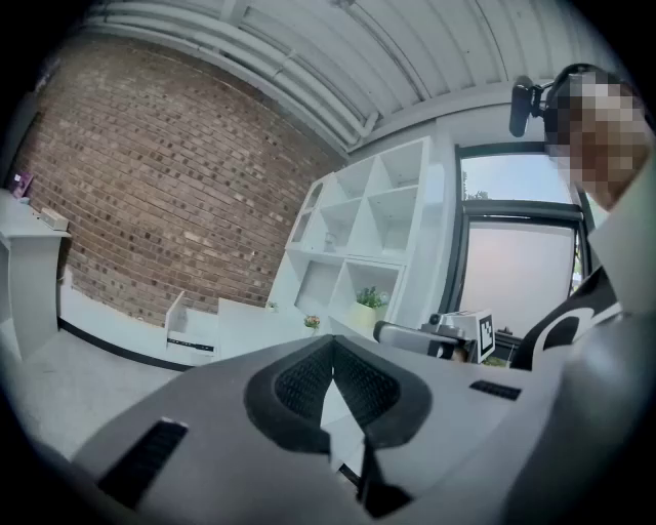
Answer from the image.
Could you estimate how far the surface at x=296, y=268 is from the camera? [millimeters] 1301
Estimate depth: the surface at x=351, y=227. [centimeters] 106.9
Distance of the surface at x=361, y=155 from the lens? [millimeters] 1580
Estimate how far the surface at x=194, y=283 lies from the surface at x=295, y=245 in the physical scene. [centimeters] 82.1
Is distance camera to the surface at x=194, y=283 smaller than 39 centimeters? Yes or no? No.
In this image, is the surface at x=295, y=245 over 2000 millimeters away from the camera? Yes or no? No.
